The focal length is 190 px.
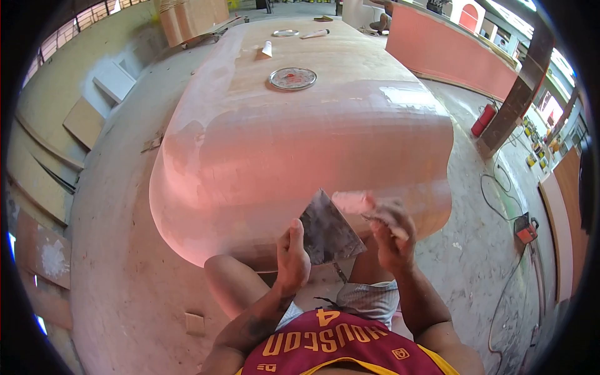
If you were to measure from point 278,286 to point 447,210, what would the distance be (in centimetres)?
64.6

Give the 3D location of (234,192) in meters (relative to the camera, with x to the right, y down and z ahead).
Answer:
(-0.179, 0.020, 0.499)

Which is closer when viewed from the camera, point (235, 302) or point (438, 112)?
point (235, 302)

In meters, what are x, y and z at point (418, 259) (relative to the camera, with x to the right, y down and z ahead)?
(0.616, 0.394, 0.820)

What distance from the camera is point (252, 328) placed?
27.5 centimetres

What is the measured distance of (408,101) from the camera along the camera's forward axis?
0.508 m

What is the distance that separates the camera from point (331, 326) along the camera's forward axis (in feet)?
1.055

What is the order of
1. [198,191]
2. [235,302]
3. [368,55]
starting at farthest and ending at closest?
[368,55], [198,191], [235,302]

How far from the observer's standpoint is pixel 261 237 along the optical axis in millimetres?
507

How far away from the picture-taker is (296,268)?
302mm

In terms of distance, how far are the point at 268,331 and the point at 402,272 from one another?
26.8 centimetres

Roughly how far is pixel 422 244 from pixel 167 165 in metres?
1.188

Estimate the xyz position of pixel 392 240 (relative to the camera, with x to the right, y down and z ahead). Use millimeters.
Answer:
(135, 83, 254)

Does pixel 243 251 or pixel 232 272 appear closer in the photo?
pixel 232 272

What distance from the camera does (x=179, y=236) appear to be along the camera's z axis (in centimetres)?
49.9

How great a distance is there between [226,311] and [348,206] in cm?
40.5

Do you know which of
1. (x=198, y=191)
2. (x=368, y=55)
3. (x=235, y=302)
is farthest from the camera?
(x=368, y=55)

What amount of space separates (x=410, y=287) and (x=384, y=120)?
41.9 centimetres

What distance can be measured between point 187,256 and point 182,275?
16.32 inches

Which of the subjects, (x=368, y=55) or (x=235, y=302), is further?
(x=368, y=55)

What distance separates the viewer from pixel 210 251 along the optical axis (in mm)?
489

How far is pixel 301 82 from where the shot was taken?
0.532 metres

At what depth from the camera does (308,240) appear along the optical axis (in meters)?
0.337
